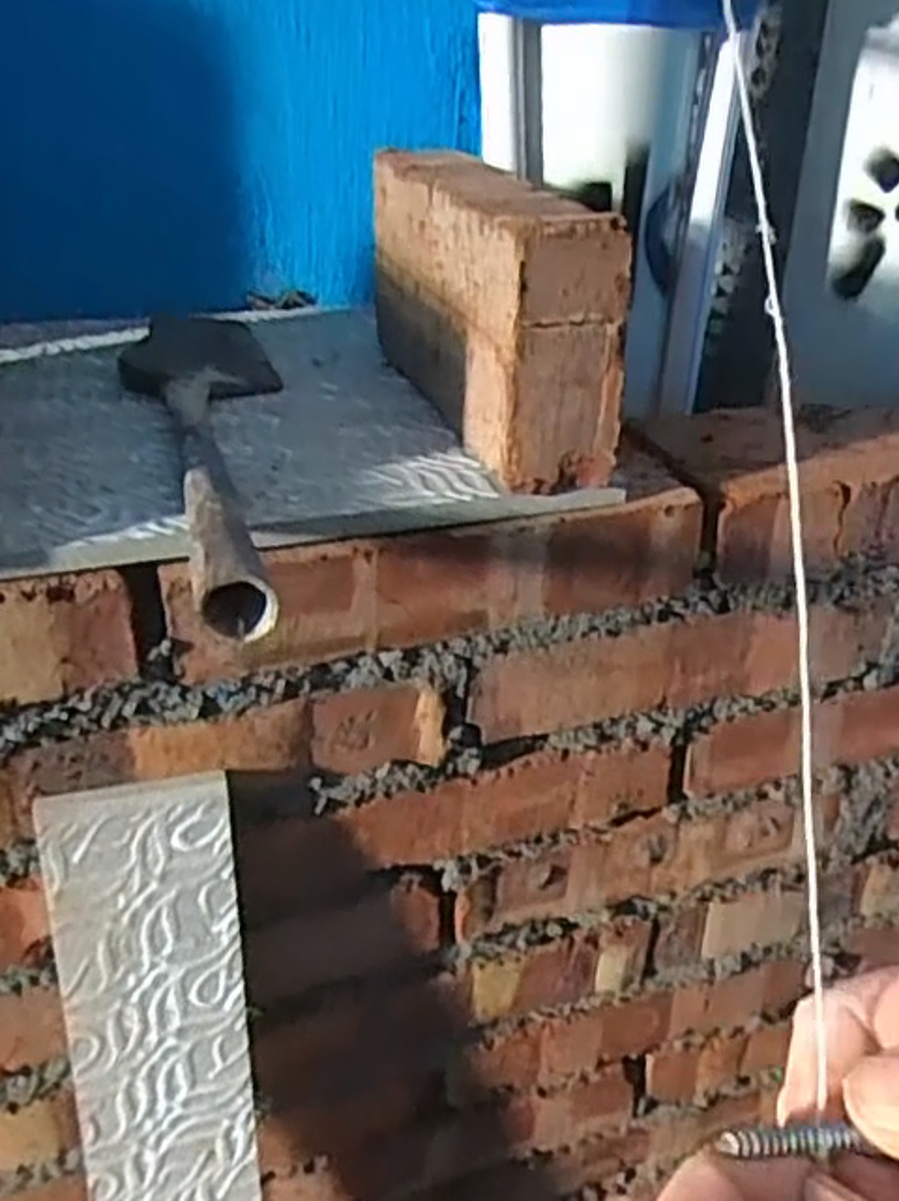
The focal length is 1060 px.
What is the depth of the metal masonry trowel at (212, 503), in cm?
44.7
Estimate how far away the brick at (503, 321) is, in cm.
47.4
